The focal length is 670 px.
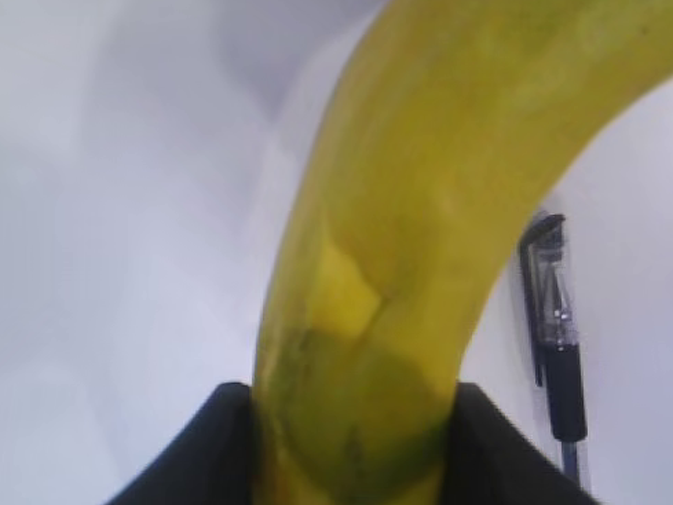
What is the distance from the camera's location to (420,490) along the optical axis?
0.10 meters

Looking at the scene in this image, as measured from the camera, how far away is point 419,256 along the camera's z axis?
91mm

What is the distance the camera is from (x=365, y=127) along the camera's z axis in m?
0.09

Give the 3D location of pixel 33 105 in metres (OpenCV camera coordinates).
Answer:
(-0.081, -0.039, 0.182)

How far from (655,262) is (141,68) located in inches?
6.06

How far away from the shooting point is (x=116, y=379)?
0.20m

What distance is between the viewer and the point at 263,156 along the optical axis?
18.7cm

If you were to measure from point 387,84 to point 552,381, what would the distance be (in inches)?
5.42

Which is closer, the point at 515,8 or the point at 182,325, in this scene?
the point at 515,8

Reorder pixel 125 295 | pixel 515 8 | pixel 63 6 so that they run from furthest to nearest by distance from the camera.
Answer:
1. pixel 125 295
2. pixel 63 6
3. pixel 515 8

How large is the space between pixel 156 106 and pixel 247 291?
2.24 inches

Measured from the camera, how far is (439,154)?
88mm

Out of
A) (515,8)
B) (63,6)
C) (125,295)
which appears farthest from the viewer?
(125,295)

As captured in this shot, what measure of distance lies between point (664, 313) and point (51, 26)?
188mm

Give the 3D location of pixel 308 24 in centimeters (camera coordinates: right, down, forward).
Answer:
(-0.7, -6.0, 17.8)

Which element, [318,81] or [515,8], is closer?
[515,8]

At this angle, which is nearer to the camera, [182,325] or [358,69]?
[358,69]

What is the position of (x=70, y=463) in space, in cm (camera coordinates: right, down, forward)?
(-8.2, 6.5, 21.0)

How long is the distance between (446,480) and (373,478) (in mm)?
16

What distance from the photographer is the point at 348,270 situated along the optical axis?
92mm

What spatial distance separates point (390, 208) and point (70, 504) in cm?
17.5

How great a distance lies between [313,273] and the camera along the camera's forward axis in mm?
94

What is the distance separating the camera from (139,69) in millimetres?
180
